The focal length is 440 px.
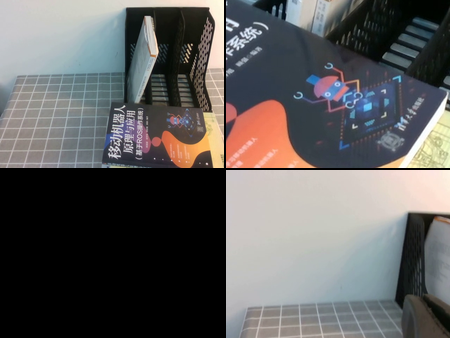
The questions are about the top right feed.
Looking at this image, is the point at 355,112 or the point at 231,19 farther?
the point at 231,19

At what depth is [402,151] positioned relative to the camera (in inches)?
11.16

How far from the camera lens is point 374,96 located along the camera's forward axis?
12.63 inches

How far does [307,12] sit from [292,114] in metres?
0.145

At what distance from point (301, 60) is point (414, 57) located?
251 millimetres

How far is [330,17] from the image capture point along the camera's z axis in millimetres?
432

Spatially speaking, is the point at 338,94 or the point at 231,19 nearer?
the point at 338,94

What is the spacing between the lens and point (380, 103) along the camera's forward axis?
0.316 m

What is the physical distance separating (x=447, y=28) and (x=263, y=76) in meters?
0.215

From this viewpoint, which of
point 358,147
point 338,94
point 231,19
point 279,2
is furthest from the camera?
point 279,2

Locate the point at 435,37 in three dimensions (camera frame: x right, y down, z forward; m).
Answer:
(0.095, -0.045, 0.424)

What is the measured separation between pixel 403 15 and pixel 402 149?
13.10 inches

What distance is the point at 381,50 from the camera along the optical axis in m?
0.551

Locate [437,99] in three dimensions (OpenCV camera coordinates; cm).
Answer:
(7.4, 1.1, 32.0)

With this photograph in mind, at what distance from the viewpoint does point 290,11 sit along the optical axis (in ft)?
1.390

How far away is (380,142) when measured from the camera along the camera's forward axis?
0.949ft

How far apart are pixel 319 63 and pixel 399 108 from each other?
75mm

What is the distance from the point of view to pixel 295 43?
1.192 feet

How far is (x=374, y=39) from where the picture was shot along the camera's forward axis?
0.520 m

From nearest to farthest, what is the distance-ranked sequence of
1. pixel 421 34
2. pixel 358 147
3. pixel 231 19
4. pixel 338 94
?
pixel 358 147, pixel 338 94, pixel 231 19, pixel 421 34

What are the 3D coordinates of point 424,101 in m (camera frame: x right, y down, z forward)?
(0.064, 0.013, 0.318)

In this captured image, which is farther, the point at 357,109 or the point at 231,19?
the point at 231,19

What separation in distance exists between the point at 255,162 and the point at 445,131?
0.140 meters
